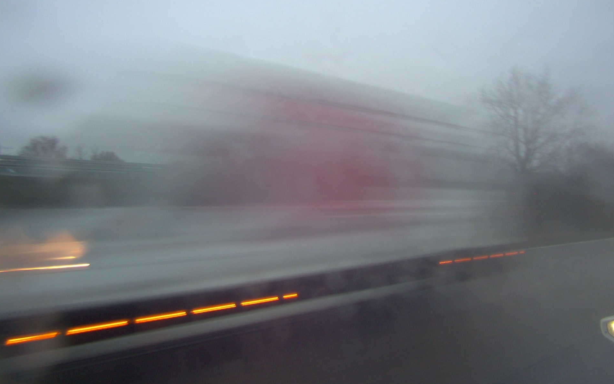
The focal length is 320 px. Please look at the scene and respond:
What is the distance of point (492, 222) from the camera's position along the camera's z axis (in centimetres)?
444

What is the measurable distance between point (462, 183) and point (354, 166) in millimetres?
1726

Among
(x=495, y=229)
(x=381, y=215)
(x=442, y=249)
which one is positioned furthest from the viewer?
(x=495, y=229)

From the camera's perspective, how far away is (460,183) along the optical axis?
13.3ft

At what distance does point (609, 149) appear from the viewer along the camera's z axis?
1096 inches

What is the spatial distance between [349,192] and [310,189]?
0.98 m

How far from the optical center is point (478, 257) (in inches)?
165

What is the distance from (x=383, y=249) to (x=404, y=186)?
2.45 feet

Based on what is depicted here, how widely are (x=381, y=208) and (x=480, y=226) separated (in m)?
1.83

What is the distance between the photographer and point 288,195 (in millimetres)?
2742

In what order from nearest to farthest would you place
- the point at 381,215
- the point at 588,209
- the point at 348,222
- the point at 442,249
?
1. the point at 348,222
2. the point at 381,215
3. the point at 442,249
4. the point at 588,209

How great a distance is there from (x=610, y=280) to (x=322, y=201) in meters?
6.13

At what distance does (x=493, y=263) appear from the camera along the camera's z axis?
433 cm

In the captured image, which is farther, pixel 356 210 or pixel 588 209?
pixel 588 209

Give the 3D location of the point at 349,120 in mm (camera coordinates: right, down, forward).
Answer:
(448, -706, 3280)

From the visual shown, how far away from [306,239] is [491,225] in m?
3.02

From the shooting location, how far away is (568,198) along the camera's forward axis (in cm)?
2291

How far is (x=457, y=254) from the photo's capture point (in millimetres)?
4038

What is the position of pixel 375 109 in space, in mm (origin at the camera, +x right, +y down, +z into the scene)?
(752, -867, 3468)

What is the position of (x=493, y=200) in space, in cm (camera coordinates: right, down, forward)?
(263, 12, 444)

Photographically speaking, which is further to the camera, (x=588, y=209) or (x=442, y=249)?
(x=588, y=209)

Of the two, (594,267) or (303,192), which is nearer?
(303,192)

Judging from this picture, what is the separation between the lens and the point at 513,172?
4.75m
